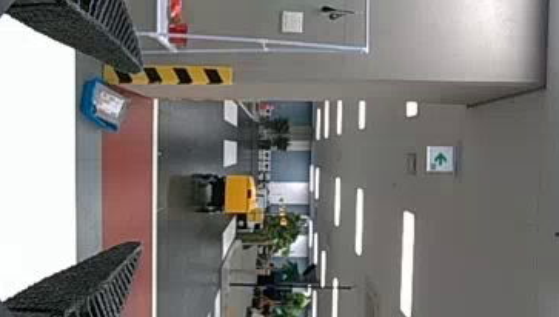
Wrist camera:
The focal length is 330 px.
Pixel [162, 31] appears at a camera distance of 168.7 centimetres.
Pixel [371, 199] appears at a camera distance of 560.3 centimetres.
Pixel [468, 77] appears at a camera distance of 199.2 centimetres.
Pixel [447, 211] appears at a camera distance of 311.4 centimetres.
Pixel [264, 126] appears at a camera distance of 1343.8 centimetres.
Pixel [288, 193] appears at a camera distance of 1346.9 centimetres.
